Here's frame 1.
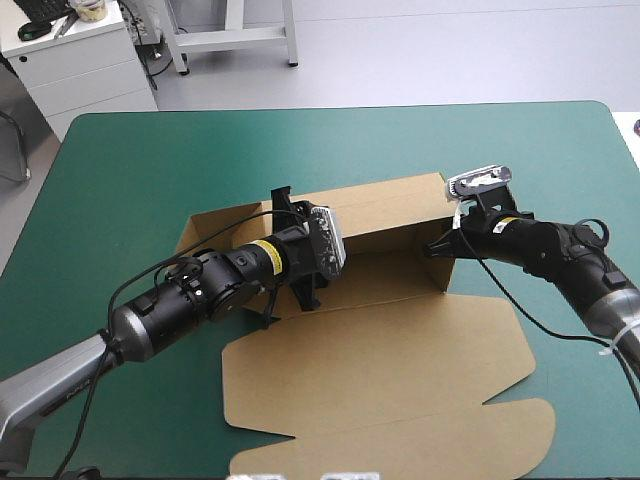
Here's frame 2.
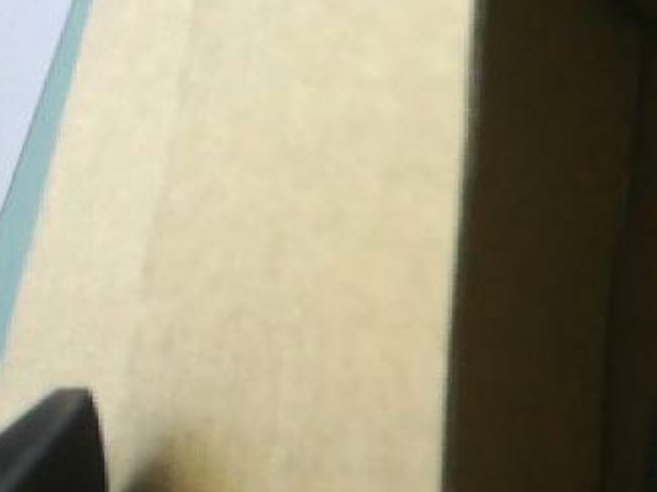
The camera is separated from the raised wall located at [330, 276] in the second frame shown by 10 centimeters.
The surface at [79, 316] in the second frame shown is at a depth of 17 centimeters.
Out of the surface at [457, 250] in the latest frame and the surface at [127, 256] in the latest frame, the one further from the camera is the surface at [127, 256] in the latest frame.
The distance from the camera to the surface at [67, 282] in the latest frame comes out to 18 centimeters.
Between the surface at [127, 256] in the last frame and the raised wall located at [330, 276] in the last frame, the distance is 6 centimeters.
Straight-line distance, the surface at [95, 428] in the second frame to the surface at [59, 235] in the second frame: 9 centimeters.
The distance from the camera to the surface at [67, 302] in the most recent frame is 17 centimeters.
